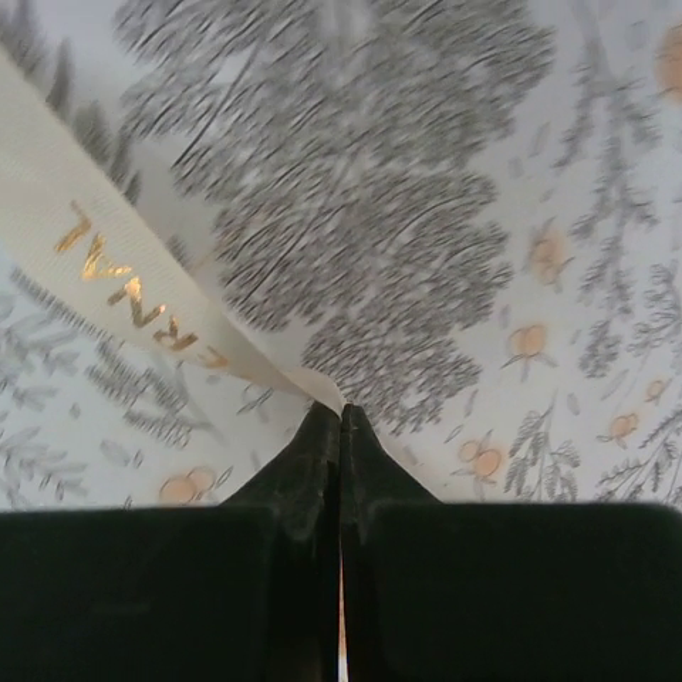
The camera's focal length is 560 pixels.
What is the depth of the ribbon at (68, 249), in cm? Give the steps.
Physical size ~ 2.8 cm
Edge pixels: (35, 282), (122, 197)
Apparent size = sqrt((122 - 35)**2 + (282 - 197)**2) = 122 px
Depth = focal length * physical size / apparent size = 560 * 2.8 / 122 = 12.9 cm
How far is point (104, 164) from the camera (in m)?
0.12
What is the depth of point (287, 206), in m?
0.14
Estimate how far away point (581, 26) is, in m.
0.15
